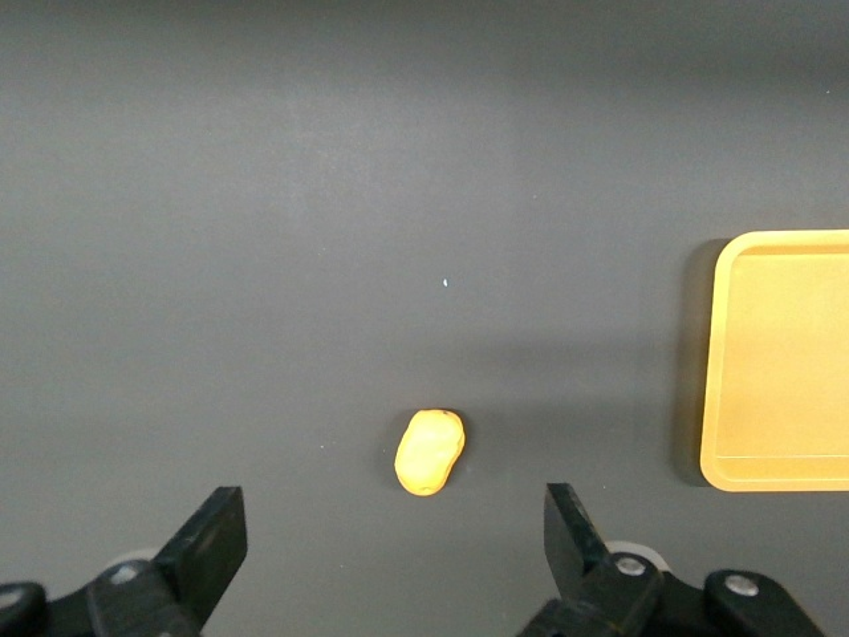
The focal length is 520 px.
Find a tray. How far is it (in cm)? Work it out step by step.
Location: (776, 390)
Endpoints: (774, 231), (774, 490)
Span in pixels = 490 - 231 = 259 px
Real span ≈ 25.8 cm
Depth = focal length * real span / span in pixels = 520 * 25.8 / 259 = 51.8 cm
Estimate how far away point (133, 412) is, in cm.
55.0
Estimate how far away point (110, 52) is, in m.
0.487
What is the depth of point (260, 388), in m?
0.543
